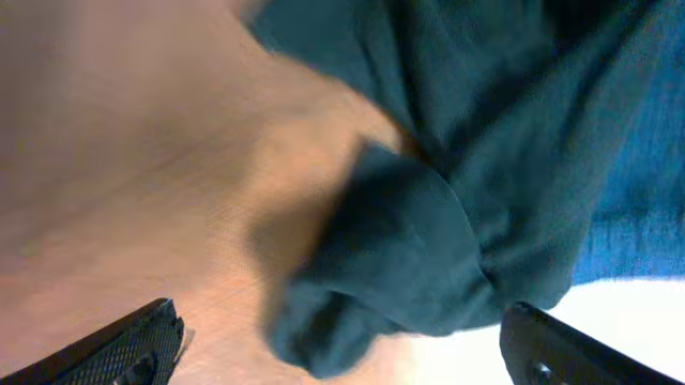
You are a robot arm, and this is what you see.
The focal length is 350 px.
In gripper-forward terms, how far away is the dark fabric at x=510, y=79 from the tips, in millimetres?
Still 143mm.
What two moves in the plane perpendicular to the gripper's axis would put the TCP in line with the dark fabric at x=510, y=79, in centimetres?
The gripper should go 10cm right and 5cm up.
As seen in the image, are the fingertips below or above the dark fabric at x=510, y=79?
The fingertips appear below the dark fabric at x=510, y=79 in the image.
